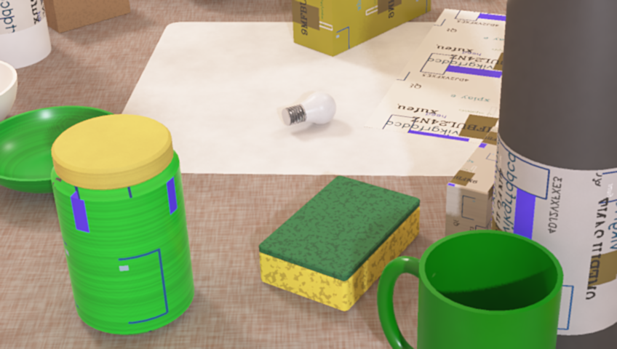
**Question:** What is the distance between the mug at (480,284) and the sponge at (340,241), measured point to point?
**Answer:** 14.6 cm

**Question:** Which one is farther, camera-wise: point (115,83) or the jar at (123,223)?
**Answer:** point (115,83)

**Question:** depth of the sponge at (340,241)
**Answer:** 71.9 cm

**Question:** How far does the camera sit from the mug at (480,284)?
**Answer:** 59.7 cm

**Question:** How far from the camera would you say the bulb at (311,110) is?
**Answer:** 92.0 cm

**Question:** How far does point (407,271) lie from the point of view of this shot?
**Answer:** 58.5 cm

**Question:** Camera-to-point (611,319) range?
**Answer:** 61.7 cm

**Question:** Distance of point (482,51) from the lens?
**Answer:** 106.3 cm

